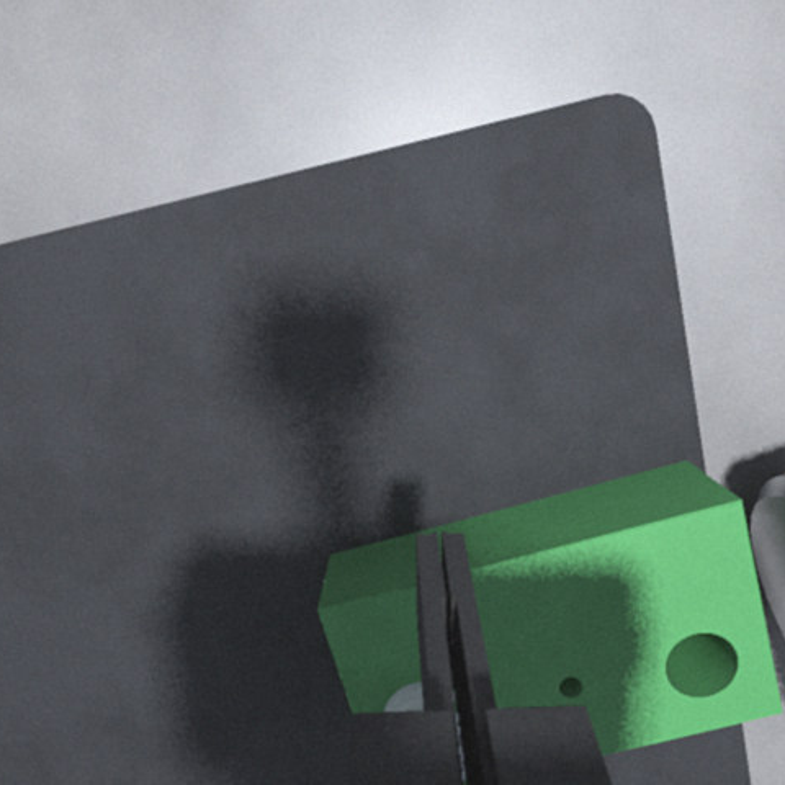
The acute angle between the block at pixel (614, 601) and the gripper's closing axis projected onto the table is 15°.
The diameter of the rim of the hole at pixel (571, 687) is 7 mm.
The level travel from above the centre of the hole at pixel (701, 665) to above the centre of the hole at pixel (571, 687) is 36 mm.
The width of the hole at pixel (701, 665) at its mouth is 20 mm.
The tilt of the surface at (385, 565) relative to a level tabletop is 90°.
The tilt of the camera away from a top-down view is 12°.
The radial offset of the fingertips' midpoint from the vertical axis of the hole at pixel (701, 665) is 87 mm.
